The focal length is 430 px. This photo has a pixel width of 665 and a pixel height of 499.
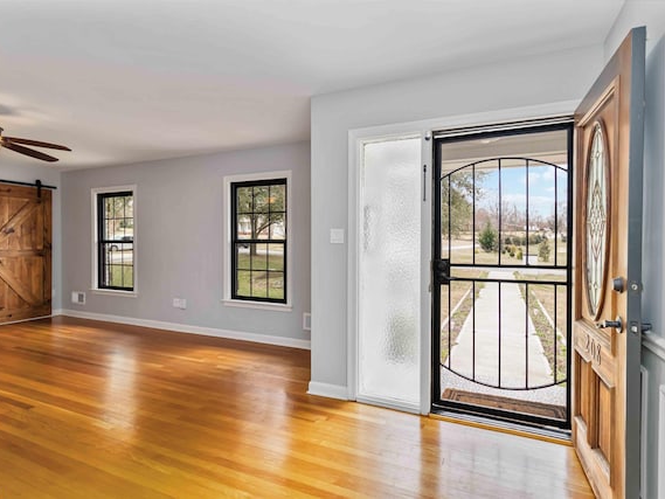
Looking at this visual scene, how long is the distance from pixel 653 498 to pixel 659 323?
0.67m

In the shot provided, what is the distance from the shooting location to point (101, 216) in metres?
6.83

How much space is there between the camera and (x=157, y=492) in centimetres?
213

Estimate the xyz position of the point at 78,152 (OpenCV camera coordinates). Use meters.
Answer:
(-3.27, -1.25, 5.64)

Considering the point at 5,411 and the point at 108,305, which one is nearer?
the point at 5,411

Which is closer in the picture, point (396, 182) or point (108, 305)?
point (396, 182)

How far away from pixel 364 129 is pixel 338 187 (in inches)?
19.1

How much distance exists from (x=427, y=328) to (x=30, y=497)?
238 centimetres

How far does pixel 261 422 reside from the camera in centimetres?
293

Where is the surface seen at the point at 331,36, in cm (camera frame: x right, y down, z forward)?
(0, -124, 248)

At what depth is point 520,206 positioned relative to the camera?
3.14 metres

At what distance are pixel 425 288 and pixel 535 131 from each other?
1.27 metres

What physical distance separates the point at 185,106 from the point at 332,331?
7.57 ft

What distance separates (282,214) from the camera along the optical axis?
5.32m

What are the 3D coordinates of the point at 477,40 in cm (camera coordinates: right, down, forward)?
(86, -123, 249)

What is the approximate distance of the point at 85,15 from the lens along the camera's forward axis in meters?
2.26

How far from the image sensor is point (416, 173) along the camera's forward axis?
3080mm

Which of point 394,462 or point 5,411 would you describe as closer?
point 394,462

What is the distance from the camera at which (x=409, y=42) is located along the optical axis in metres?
2.54

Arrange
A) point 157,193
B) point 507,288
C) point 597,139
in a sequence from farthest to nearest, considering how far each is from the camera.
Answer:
point 157,193
point 507,288
point 597,139

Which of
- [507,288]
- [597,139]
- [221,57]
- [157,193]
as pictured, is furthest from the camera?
[157,193]

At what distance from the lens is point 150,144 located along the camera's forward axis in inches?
204

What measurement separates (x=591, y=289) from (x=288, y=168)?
372 cm
